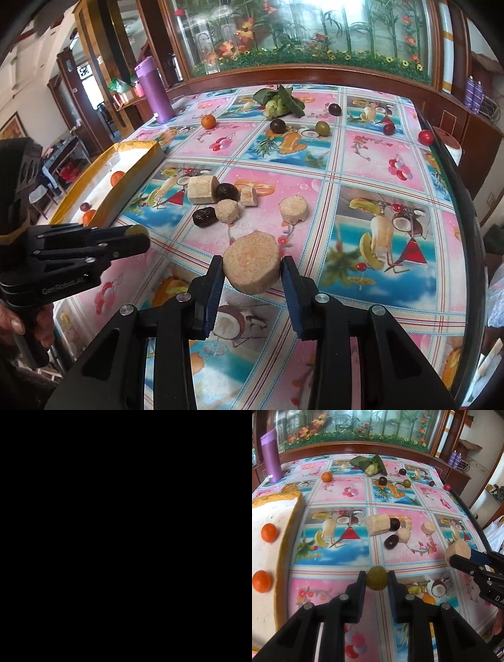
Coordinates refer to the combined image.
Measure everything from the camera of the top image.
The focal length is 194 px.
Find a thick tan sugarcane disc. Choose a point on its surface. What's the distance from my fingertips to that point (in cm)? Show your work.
Where the fingertips would meet: at (252, 263), depth ≈ 12.9 cm
Thick tan sugarcane disc: at (252, 266), depth ≈ 10.5 cm
Ahead = object depth - fingertip depth = 10.5 - 12.9 = -2.4 cm
Right of the fingertips ≈ 0.0 cm
Down from the fingertips ≈ -0.5 cm
Distance = √(ahead² + right² + down²) = √((-2.4)² + 0.0² + (-0.5)²) = 2.5 cm
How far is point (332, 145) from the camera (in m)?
0.261
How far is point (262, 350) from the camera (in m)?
0.117
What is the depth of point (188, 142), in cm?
35.7
